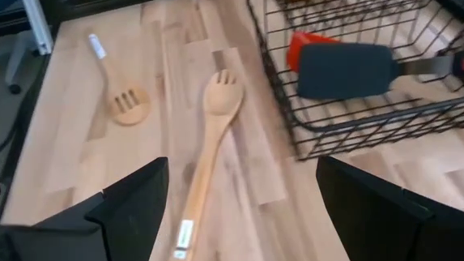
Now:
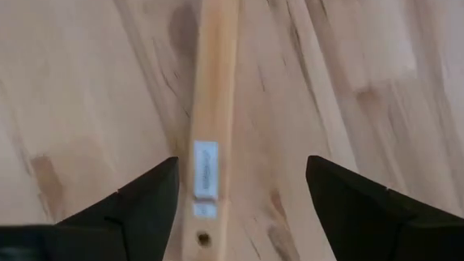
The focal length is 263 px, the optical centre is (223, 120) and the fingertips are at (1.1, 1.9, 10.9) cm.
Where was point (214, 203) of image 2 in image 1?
[185, 250]
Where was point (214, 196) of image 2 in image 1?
[186, 246]
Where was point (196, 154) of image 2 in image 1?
[182, 225]
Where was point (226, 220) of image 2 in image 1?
out of view
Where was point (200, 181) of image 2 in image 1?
[181, 239]
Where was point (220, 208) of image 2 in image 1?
[187, 254]
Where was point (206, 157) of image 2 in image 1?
[186, 227]
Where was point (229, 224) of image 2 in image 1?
out of view
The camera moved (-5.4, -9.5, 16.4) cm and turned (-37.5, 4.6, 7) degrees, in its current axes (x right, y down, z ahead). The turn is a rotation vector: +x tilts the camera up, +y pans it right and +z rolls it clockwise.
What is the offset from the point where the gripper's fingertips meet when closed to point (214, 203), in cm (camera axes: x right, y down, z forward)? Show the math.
In image 1: (185, 250)
Lens distortion: small
Corrected for the turn = (185, 250) rotated by (37.5, -4.6, -7) degrees = (172, 73)
Parallax in y = 73 - 203 = -130 px
Pixels from centre = 73 - 120 = -47 px
Depth = (focal length * move down - pixels from centre * move ahead) / parallax = (263 * (-9.5) - (-47) * 16.4) / (-130) = (-2498.5 - (-770.8)) / (-130) = -1727.7 / (-130) = 13.3 cm
Right of the camera = (x - centre x) * depth / focal length = (214 - 223) * 13.3 / 263 = -0.5 cm
Down from the camera = (y - centre y) * depth / focal length = (203 - 120) * 13.3 / 263 = 4.2 cm
Offset = (right, down, depth) - fingertips = (-0.5, 4.2, 13.3) - (1.1, 1.9, 10.9) = (-1.6, 2.3, 2.4) cm
Would the fingertips close on that exact spot? no
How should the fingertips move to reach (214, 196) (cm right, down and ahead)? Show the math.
In image 1: (186, 246)
Lens distortion: small
Corrected for the turn = (186, 246) rotated by (37.5, -4.6, -7) degrees = (172, 70)
Parallax in y = 70 - 196 = -126 px
Pixels from centre = 70 - 120 = -50 px
Depth = (focal length * move down - pixels from centre * move ahead) / parallax = (263 * (-9.5) - (-50) * 16.4) / (-126) = (-2498.5 - (-820)) / (-126) = -1678.5 / (-126) = 13.3 cm
Right of the camera = (x - centre x) * depth / focal length = (214 - 223) * 13.3 / 263 = -0.5 cm
Down from the camera = (y - centre y) * depth / focal length = (196 - 120) * 13.3 / 263 = 3.8 cm
Offset = (right, down, depth) - fingertips = (-0.5, 3.8, 13.3) - (1.1, 1.9, 10.9) = (-1.6, 1.9, 2.4) cm
Would the fingertips close on that exact spot? no
